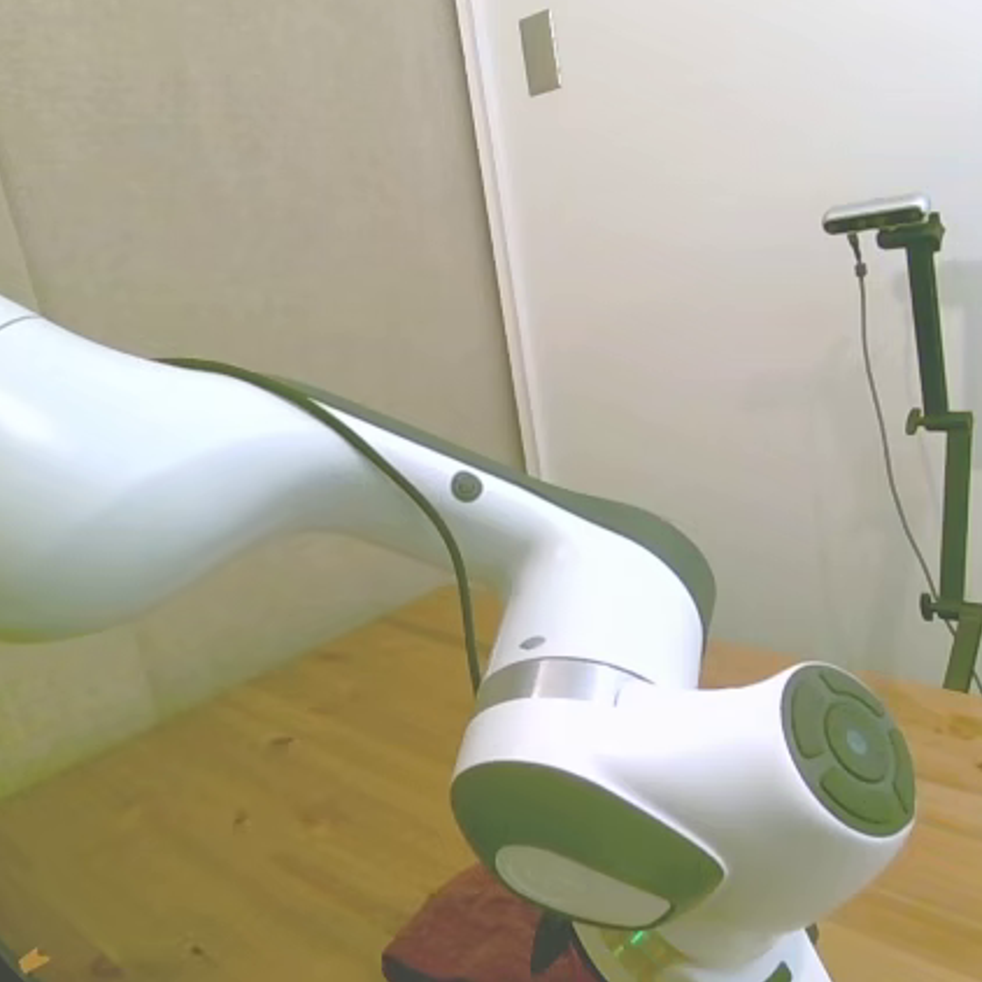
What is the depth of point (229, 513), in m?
0.335
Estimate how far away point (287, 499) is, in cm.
36.5
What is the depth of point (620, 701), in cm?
35.0
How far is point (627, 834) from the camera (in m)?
0.330
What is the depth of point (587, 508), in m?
0.426
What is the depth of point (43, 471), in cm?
28.3
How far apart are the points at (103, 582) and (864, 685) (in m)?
0.283
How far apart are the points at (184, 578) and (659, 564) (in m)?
0.196
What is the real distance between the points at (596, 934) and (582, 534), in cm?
22.8
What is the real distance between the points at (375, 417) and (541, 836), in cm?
18.7
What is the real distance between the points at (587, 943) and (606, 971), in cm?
1.7
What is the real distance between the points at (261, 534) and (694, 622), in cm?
19.0
